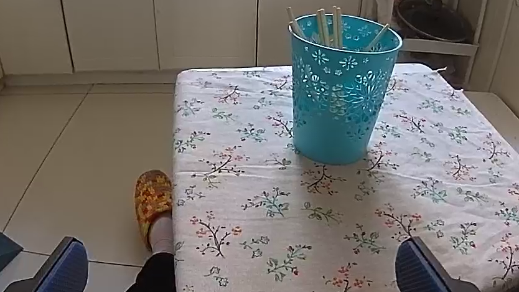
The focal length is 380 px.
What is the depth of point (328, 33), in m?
0.49
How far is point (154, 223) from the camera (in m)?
0.84
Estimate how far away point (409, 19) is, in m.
1.15
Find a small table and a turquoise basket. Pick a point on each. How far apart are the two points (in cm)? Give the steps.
Small table: pixel (368, 226), depth ≈ 39.2 cm
Turquoise basket: pixel (342, 95), depth ≈ 41.7 cm
Gap in the image plane ≈ 14.6 cm
Depth gap = 41.7 - 39.2 = 2.5 cm
Straight-line distance = sqrt(gap in the image plane^2 + depth gap^2) = sqrt(14.6^2 + 2.5^2) = 14.8 cm
